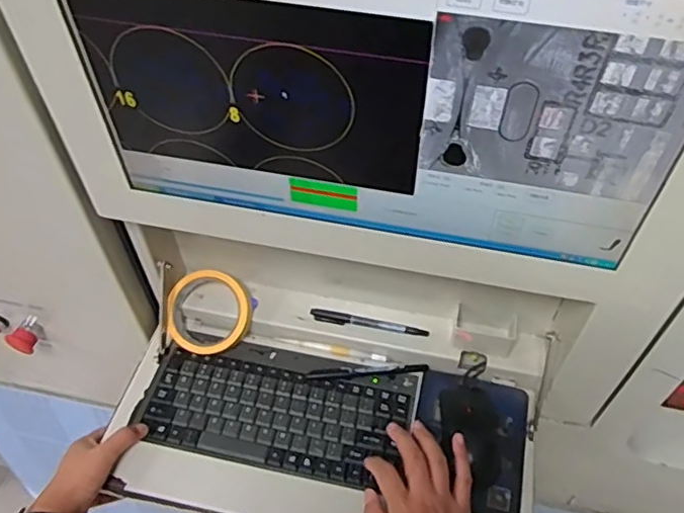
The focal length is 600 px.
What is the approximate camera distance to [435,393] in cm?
67.2

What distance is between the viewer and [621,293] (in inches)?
19.12

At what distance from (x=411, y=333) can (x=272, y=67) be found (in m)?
0.381

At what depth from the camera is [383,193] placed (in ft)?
1.532

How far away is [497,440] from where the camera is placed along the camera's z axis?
0.630 metres

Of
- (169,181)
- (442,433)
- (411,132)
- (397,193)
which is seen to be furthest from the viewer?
(442,433)

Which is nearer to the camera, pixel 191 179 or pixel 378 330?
pixel 191 179

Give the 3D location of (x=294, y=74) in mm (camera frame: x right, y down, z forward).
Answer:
(-31, -122, 401)

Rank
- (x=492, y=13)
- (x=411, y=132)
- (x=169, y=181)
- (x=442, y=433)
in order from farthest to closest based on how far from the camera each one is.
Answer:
(x=442, y=433), (x=169, y=181), (x=411, y=132), (x=492, y=13)

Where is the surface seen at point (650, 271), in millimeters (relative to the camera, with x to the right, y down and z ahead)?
(241, 12, 459)

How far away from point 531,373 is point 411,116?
38.7 centimetres

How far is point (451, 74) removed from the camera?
36.8 cm

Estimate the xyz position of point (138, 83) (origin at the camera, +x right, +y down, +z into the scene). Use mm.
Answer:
(-162, -138, 479)

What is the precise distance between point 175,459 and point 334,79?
88.7 centimetres

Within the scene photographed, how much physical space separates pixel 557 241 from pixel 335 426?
32.6 cm

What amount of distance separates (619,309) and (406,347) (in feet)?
0.834

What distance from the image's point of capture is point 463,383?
67.2 centimetres

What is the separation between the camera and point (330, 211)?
49.4cm

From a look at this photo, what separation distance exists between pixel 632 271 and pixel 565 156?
130mm

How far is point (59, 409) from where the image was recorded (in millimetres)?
1038

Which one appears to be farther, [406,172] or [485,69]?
[406,172]

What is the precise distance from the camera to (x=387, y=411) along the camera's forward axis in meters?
0.664

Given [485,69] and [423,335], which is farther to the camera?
[423,335]
